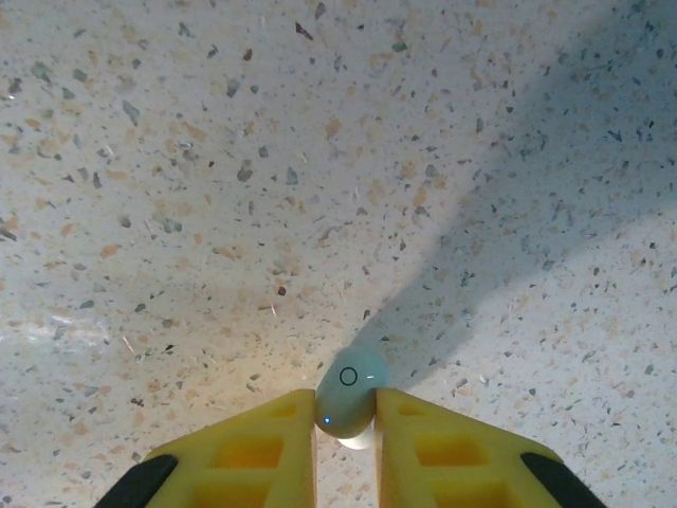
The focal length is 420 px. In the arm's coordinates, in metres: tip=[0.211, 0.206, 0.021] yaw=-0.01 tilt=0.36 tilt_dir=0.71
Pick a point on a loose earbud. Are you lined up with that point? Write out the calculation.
Loose earbud: pixel (350, 384)
Going straight down, the gripper lands at: (346, 412)
Offset right in the picture ~ 0.002 m
Offset up in the picture ~ 0.005 m
Picture right, in the arm's axes = (cos(yaw), sin(yaw)) = (cos(-0.01), sin(-0.01)) = (1.000, -0.010)
Picture up, in the arm's axes = (-sin(yaw), cos(yaw)) = (0.010, 1.000)
Move = offset right * picture right + offset up * picture up = 0.002 * (1.000, -0.010) + 0.005 * (0.010, 1.000) = (0.002, 0.005) m
Goal = tip + move = (0.211, 0.206) + (0.002, 0.005) = (0.213, 0.211) m
Length of the move = sqrt(0.002**2 + 0.005**2) = 0.005 m
Lined up (within 0.02 m)? 0.005 < 0.02, so yes
